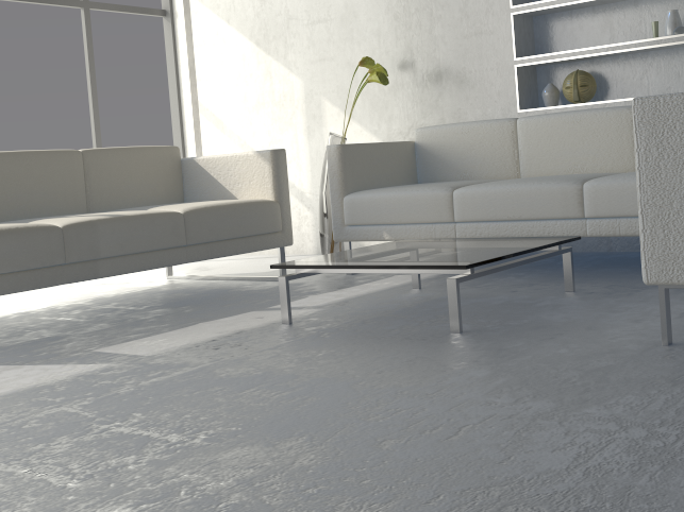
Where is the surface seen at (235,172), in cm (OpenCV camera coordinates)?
(-49, -38, 433)

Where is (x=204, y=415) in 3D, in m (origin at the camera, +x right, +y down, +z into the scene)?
(-0.28, 0.33, 1.95)

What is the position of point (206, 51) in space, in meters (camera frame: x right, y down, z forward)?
(-0.83, -1.27, 5.78)

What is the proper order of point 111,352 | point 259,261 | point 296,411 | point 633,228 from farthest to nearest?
1. point 259,261
2. point 633,228
3. point 111,352
4. point 296,411

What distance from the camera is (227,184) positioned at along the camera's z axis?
14.3ft

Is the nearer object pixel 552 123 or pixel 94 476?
pixel 94 476

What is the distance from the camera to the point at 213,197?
4.44 m

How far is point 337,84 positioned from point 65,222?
2.23 meters

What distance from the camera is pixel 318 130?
5318 millimetres

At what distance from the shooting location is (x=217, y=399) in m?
2.08

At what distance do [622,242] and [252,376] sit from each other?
254 centimetres

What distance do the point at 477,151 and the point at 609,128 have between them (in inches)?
25.9

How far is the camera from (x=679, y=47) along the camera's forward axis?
4.24 metres

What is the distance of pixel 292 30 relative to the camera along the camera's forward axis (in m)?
5.35

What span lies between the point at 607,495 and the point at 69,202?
3.16m

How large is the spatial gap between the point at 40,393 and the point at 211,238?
1.62m

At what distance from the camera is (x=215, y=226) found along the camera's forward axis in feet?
12.7

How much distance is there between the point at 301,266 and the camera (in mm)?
2964

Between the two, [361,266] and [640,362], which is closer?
[640,362]

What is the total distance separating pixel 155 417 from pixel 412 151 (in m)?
2.90

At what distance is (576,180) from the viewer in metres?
3.57

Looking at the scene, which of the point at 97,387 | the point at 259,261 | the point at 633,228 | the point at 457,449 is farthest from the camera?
the point at 259,261
